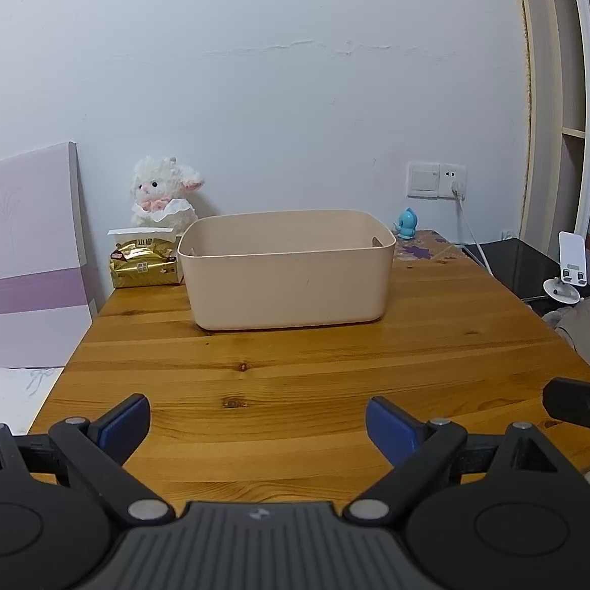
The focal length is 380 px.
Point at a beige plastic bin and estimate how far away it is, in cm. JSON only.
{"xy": [287, 268], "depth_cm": 46.4}
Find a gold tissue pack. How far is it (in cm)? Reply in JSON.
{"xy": [144, 266], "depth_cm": 67.0}
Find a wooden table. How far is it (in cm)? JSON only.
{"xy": [309, 379], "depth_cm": 42.9}
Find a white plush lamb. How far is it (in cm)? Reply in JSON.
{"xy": [163, 192], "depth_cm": 72.8}
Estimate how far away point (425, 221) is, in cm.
89.5
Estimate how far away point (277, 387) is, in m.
0.42
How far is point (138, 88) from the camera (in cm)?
71.1
